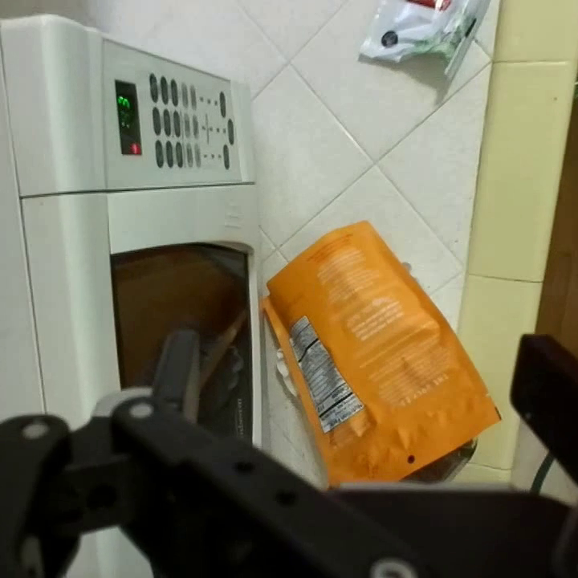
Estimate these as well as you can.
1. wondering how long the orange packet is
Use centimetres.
17.8cm
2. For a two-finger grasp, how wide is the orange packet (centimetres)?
12.7cm
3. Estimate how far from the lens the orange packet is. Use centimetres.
41.2cm
